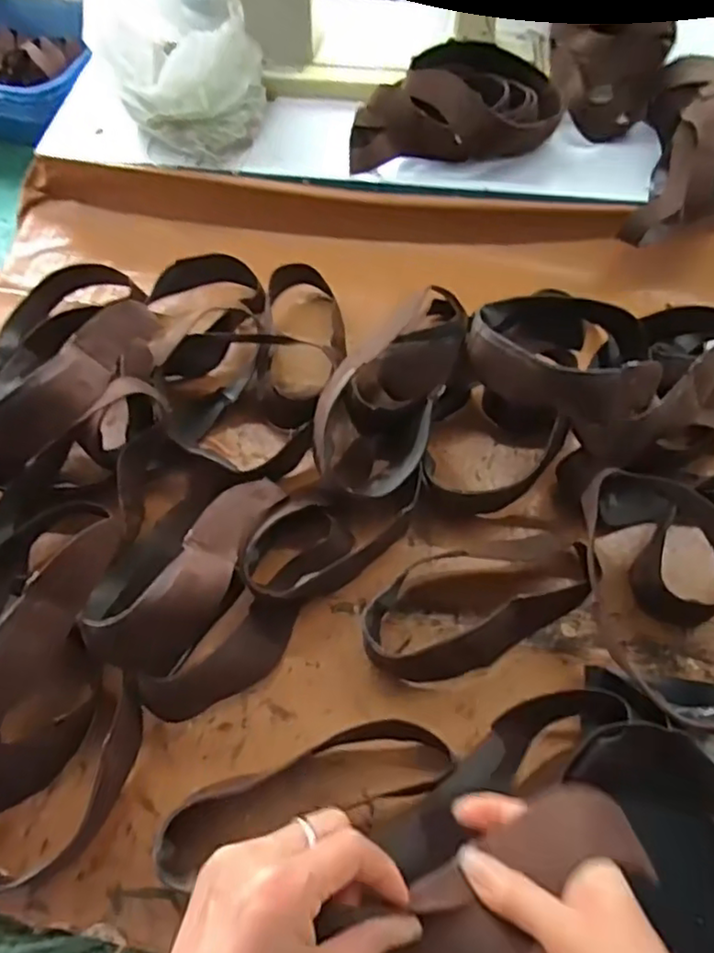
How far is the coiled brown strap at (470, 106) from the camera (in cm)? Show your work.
Opposite edges: (352, 125), (562, 104)
True size ≈ 30.8 cm
Size in pixels = √((562 − 352)² + (125 − 104)²) = 211 px
Focal length ≈ 630 px
Depth = focal length × true size ÷ size in pixels = 630 × 30.8 ÷ 211 = 92.0 cm
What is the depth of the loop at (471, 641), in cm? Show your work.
Opposite edges: (363, 643), (587, 568)
True size ≈ 24.8 cm
Size in pixels = √((587 − 363)² + (643 − 568)²) = 236 px
Depth = focal length × true size ÷ size in pixels = 630 × 24.8 ÷ 236 = 66.2 cm
